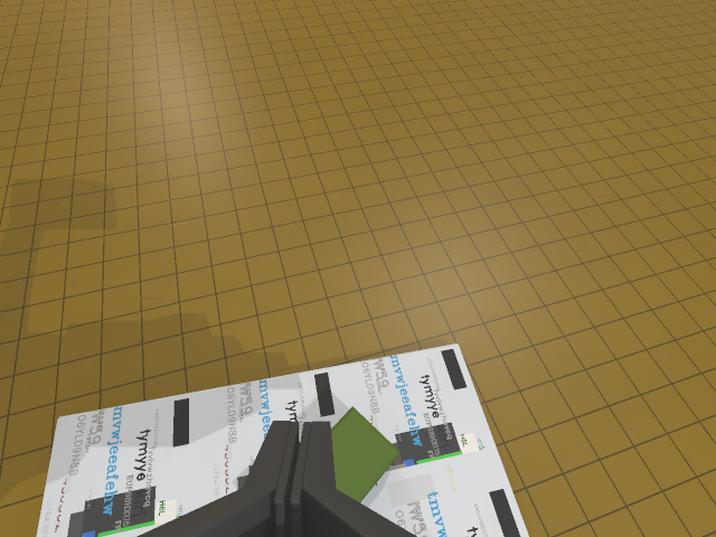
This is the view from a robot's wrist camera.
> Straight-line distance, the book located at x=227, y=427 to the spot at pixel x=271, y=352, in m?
~0.04 m
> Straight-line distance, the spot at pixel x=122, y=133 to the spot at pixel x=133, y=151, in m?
~0.02 m
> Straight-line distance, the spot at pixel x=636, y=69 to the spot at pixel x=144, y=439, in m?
~0.48 m
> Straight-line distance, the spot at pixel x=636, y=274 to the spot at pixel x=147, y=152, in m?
~0.33 m
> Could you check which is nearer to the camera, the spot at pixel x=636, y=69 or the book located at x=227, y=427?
the book located at x=227, y=427
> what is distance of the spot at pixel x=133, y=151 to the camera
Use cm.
~29 cm
